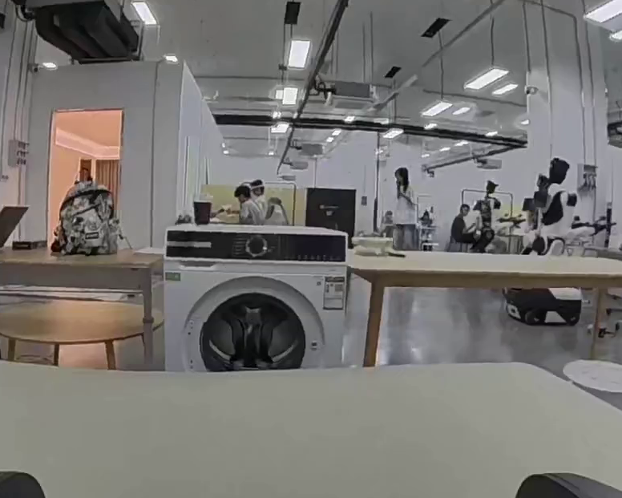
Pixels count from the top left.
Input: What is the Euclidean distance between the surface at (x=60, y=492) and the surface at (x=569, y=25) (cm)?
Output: The distance is about 788.7 centimeters.
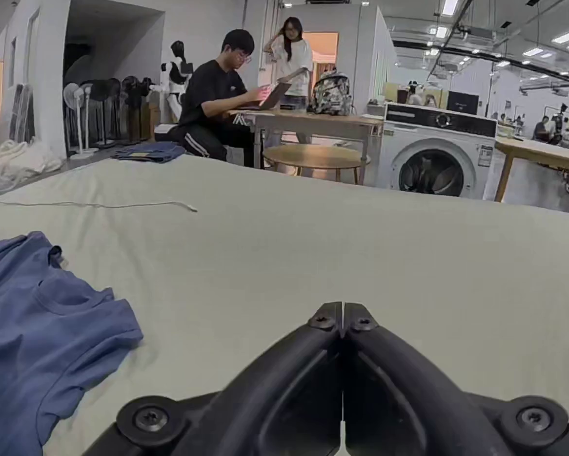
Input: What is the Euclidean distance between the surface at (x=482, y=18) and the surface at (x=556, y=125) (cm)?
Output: The distance is about 448.1 centimeters.
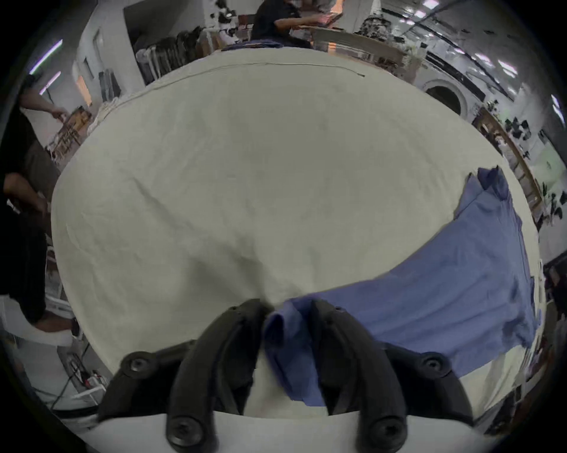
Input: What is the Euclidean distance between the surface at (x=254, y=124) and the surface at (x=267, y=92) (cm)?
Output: The distance is about 10.6 centimeters.
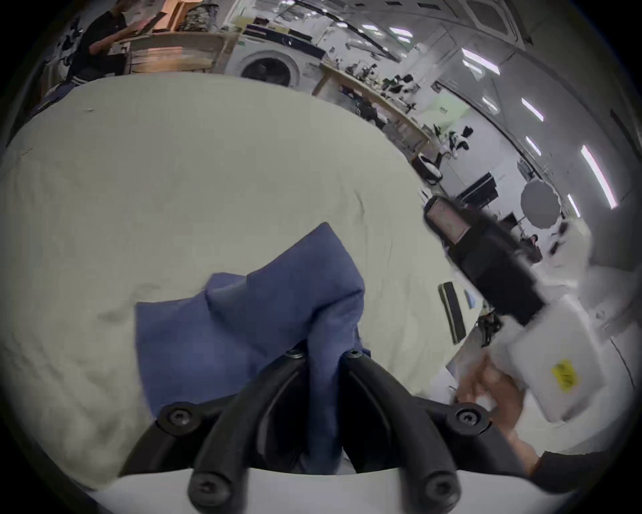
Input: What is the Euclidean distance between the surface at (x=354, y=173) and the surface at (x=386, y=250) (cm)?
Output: The distance is about 23.2 centimeters.
